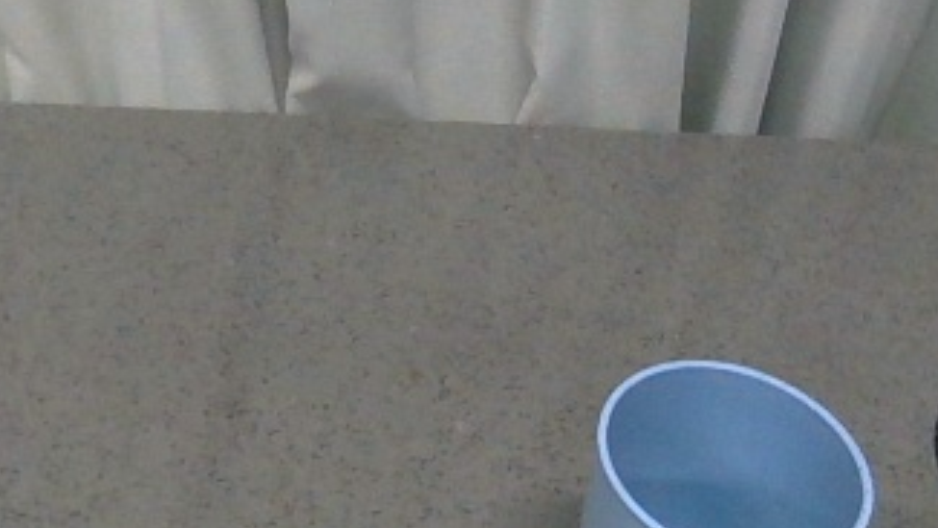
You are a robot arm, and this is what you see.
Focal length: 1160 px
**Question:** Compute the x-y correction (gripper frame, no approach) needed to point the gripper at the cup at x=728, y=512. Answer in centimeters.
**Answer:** You'd move 11.5 cm right and 21.4 cm down.

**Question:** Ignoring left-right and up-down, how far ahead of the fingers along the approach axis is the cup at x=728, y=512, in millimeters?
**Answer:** Still 193 mm.

